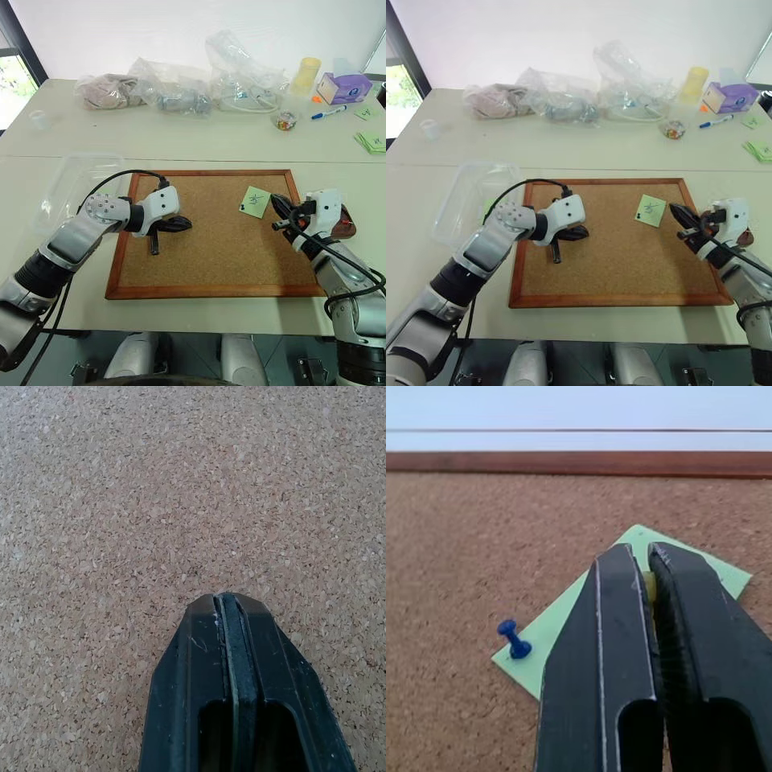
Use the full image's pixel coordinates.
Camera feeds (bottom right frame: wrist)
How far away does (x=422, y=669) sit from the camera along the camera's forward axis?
16.9 cm

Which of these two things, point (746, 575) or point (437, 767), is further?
point (746, 575)

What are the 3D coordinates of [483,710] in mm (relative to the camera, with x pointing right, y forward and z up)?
(-29, 152, -41)

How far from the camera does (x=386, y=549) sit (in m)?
0.223

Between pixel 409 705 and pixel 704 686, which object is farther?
pixel 409 705

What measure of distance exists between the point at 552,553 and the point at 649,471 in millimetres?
63

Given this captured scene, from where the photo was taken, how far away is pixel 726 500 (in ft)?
0.637

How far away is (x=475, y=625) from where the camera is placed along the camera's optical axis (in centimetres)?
17.8

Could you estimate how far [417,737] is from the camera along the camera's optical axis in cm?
15.1

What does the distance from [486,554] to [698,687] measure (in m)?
0.155

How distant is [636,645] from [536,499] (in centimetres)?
16.6

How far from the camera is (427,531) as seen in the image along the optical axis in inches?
8.88

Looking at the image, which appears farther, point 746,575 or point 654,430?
point 654,430

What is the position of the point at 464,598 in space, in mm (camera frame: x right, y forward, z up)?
(-44, 189, -7)

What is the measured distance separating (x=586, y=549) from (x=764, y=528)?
0.226 ft

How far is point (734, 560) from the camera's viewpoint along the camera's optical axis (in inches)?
6.72

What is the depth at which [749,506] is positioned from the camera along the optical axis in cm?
18.9
